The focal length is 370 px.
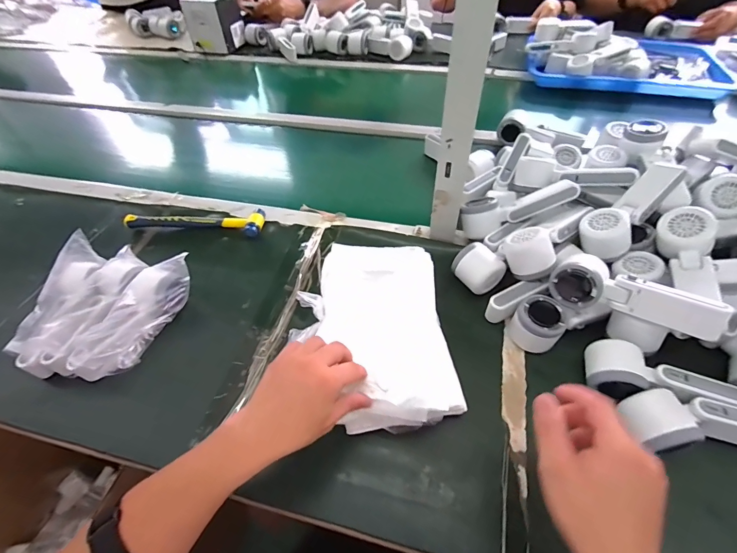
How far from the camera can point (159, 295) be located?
0.495 metres

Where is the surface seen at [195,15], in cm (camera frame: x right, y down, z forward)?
(-53.7, -81.0, 113.8)

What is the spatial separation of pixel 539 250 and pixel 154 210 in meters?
0.669

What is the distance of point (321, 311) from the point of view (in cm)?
46.9

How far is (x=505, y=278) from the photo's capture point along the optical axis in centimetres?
52.6

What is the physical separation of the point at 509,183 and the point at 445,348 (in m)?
0.331

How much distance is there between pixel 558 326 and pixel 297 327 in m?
0.334

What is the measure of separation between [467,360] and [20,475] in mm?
914

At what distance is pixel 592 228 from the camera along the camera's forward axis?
1.612ft

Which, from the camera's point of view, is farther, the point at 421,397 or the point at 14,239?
the point at 14,239

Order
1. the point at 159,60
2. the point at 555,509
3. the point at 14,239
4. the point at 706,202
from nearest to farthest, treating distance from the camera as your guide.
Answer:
the point at 555,509 < the point at 706,202 < the point at 14,239 < the point at 159,60

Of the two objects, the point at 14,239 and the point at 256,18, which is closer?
the point at 14,239

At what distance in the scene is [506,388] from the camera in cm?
44.8

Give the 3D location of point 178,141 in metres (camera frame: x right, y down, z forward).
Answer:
(-1.004, -0.711, 1.937)

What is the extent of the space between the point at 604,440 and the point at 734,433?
0.806ft

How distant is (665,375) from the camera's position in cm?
40.6

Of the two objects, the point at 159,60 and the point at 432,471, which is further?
the point at 159,60

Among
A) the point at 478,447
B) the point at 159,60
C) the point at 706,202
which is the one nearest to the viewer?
the point at 478,447

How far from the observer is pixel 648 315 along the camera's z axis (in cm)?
41.5

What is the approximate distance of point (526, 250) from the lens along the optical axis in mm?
479

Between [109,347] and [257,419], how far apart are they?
0.247m

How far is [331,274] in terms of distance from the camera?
495mm

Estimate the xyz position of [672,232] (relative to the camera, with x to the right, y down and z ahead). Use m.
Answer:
(0.385, -0.055, 0.464)
